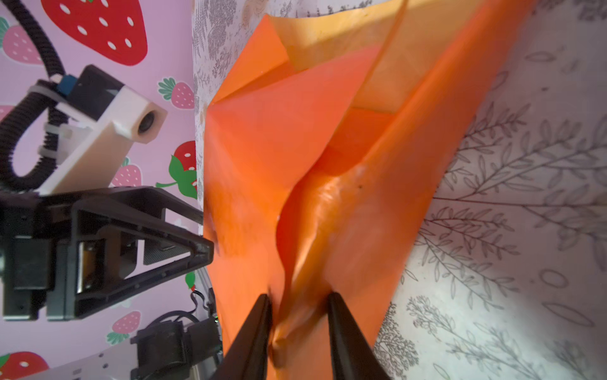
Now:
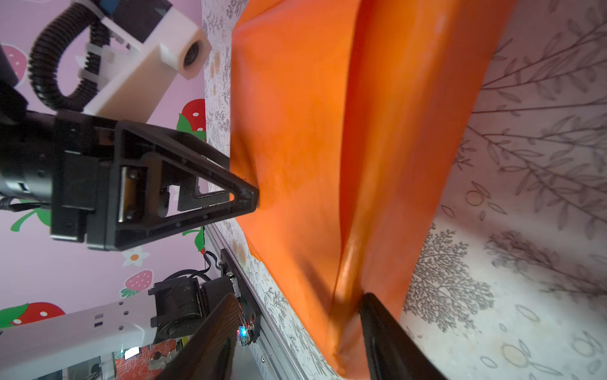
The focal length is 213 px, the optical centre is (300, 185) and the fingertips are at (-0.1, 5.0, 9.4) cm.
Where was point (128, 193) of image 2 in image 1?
[87, 264]
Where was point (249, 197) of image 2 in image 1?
[205, 251]
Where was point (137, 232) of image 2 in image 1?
[97, 299]
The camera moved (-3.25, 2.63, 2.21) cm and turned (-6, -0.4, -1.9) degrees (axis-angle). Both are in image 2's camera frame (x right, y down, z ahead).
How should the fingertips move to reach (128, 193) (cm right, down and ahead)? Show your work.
Match in image 1: (87, 264)
Lens distortion: small, but non-square pixels can throw off triangulation
Estimated depth ≈ 11.6 cm
Right of the camera = (x - centre x) * depth / focal length = (128 - 300) * 11.6 / 213 = -9.4 cm
Down from the camera = (y - centre y) * depth / focal length = (193 - 185) * 11.6 / 213 = 0.4 cm
From the fingertips = (right, down, depth) - fingertips = (-9.4, 0.4, 11.6) - (-0.1, 5.0, 9.4) = (-9.3, -4.6, 2.2) cm
Between the fingers? no
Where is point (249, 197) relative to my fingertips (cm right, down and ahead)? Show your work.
Match in image 1: (205, 251)
Lens distortion: small, but non-square pixels can throw off triangulation
Estimated depth ≈ 14.0 cm
Right of the camera = (x - centre x) * depth / focal length = (249 - 300) * 14.0 / 213 = -3.4 cm
Down from the camera = (y - centre y) * depth / focal length = (197 - 185) * 14.0 / 213 = 0.8 cm
From the fingertips = (right, down, depth) - fingertips = (-3.4, 0.8, 14.0) - (-0.1, 5.0, 9.4) = (-3.3, -4.2, 4.6) cm
Between the fingers? no
